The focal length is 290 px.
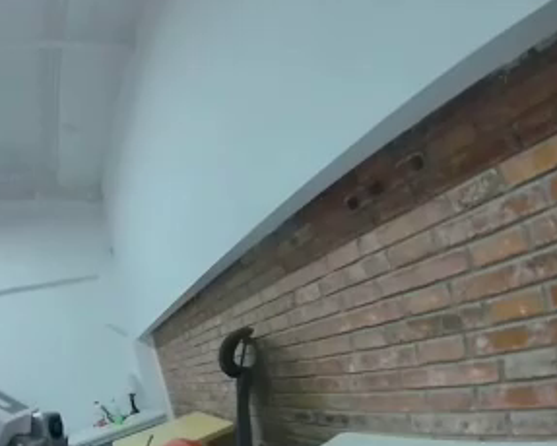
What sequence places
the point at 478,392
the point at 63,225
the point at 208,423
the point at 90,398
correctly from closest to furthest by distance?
1. the point at 478,392
2. the point at 208,423
3. the point at 90,398
4. the point at 63,225

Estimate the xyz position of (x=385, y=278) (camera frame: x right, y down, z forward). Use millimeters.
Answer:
(257, 122, 686)

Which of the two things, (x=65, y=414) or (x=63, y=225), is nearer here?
(x=65, y=414)

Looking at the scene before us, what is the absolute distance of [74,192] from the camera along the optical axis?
2.565 meters

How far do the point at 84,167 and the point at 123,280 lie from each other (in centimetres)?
116.1

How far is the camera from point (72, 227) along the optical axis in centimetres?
238.0

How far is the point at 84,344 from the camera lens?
1.917 meters

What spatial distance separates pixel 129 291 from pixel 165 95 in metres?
1.482

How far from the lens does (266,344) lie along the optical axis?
39.95 inches

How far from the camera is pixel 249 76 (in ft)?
2.876

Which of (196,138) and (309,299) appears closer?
(309,299)

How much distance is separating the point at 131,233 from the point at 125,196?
0.927 ft

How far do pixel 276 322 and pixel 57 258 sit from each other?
2.236 m

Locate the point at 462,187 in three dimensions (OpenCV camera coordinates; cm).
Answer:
(36.1, -8.8, 56.5)

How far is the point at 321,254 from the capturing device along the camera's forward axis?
840 millimetres

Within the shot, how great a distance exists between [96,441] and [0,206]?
7.405 feet

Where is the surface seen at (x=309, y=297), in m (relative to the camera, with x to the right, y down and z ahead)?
(0.096, 0.220, 0.868)

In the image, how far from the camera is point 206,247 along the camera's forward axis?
3.559 feet

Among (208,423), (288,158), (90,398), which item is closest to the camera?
(288,158)

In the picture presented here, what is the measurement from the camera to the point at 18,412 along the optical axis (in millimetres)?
131

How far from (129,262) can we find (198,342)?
95.0 cm

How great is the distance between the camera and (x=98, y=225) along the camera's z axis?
2.524 meters

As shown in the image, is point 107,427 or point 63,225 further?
point 63,225
